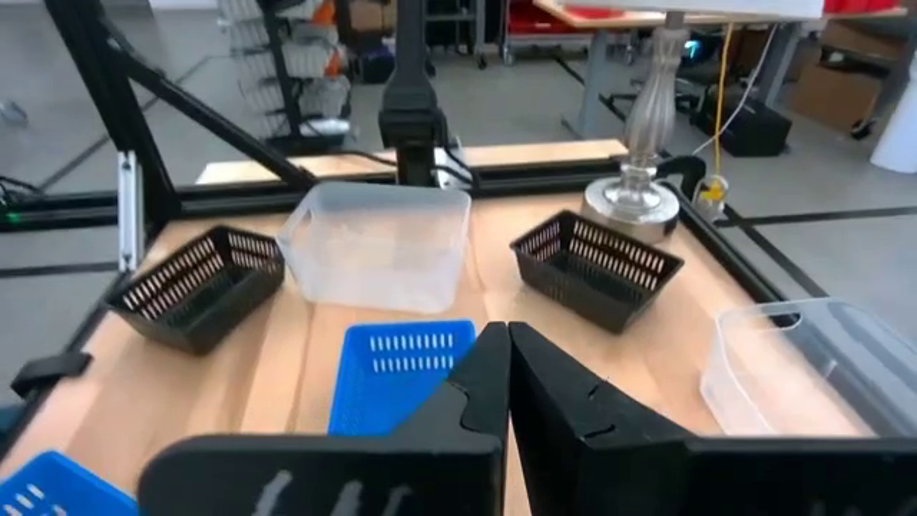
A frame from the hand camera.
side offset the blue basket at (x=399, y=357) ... 6.8 cm to the left
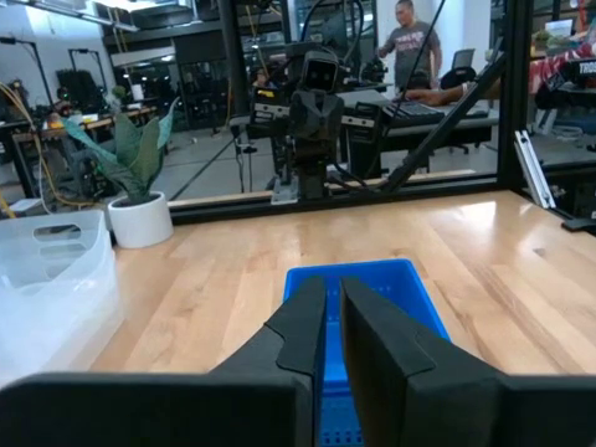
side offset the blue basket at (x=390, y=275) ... 7.8 cm to the right
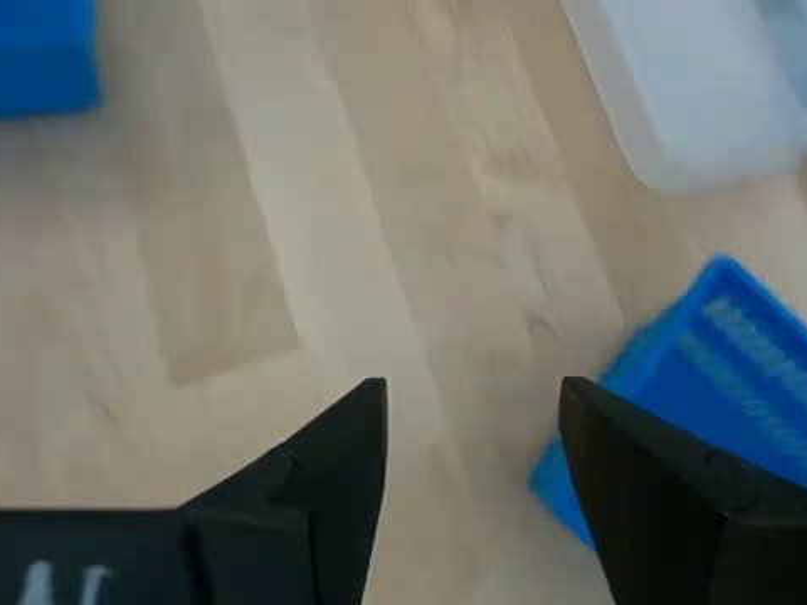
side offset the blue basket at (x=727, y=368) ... 11.8 cm to the right
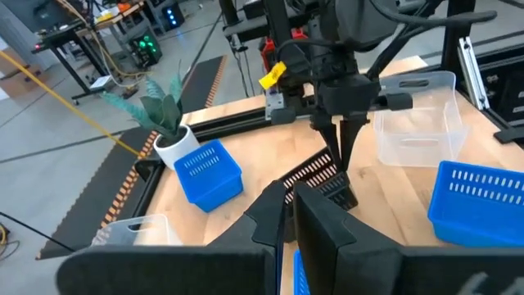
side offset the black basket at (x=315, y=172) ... 6.9 cm to the right
